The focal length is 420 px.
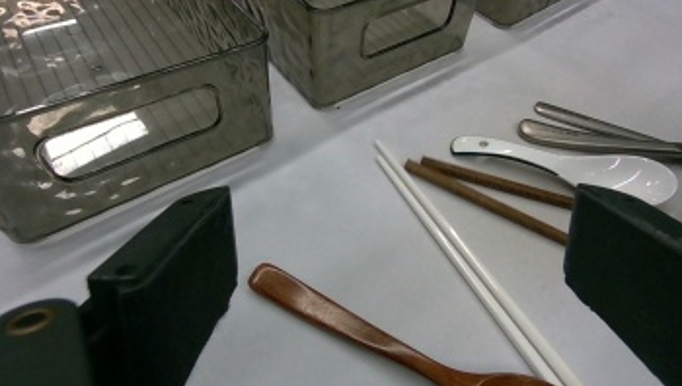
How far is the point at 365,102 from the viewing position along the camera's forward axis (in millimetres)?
304

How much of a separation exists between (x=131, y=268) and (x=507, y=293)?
0.656ft

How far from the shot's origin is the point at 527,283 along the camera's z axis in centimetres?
22.5

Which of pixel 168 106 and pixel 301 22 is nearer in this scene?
pixel 301 22

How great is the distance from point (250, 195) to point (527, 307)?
0.165 metres

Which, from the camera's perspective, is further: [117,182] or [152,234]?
[117,182]

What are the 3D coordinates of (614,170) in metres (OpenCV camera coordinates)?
(0.175, -0.014, 0.258)

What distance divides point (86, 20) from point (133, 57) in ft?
0.226

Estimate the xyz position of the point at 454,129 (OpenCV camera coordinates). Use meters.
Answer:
(0.080, -0.045, 0.292)

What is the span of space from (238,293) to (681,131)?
33.3cm

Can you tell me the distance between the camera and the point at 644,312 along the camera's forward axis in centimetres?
7.3

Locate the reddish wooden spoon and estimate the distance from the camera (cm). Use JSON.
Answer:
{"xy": [394, 344], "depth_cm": 19.9}

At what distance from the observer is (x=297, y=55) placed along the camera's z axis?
0.279 m

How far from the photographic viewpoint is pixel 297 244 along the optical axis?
0.771 ft

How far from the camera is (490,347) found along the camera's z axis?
20.4 centimetres

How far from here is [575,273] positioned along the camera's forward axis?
0.090 meters

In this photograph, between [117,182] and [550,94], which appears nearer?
[117,182]

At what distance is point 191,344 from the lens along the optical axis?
0.080 metres
